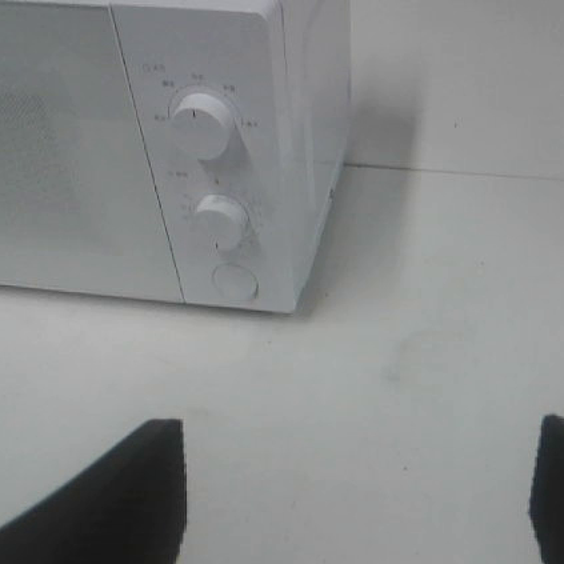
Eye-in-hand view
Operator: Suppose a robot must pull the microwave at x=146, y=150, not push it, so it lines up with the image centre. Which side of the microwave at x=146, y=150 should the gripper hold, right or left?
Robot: Right.
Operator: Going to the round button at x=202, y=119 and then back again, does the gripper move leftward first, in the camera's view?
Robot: Yes.
